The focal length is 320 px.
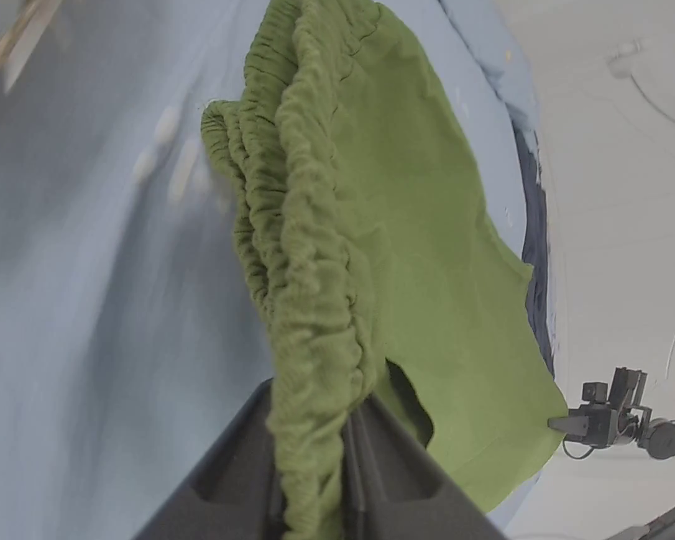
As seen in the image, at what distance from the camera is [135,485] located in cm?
9.6

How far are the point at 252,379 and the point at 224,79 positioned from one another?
139 millimetres

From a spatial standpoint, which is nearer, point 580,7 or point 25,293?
point 25,293

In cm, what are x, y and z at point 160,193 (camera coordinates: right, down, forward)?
(-6.6, -2.7, 10.8)

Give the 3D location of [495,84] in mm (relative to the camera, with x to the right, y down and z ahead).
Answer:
(374, -409, 622)

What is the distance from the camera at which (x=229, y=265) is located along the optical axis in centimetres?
13.1

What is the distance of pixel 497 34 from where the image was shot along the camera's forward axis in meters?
0.55

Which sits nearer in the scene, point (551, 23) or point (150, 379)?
point (150, 379)

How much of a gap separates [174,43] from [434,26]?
44.0 cm

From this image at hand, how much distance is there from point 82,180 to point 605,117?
4.591 ft

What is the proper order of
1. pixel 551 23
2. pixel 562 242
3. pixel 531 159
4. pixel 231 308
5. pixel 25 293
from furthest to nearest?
1. pixel 551 23
2. pixel 562 242
3. pixel 531 159
4. pixel 231 308
5. pixel 25 293

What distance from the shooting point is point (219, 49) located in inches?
4.96

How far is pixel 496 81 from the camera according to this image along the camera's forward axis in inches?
24.17

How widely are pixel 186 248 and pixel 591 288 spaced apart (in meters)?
1.10

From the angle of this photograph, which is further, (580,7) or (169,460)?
(580,7)

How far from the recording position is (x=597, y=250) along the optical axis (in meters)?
0.85

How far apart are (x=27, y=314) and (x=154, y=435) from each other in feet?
0.20

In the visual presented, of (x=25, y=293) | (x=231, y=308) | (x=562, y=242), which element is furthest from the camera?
(x=562, y=242)

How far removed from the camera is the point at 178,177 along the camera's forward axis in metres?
0.11

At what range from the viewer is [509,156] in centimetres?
60.6

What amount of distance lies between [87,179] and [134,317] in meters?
0.05

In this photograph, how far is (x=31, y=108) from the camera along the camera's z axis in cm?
7.0

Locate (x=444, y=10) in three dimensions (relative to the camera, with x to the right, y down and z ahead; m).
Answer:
(0.207, -0.459, 0.454)
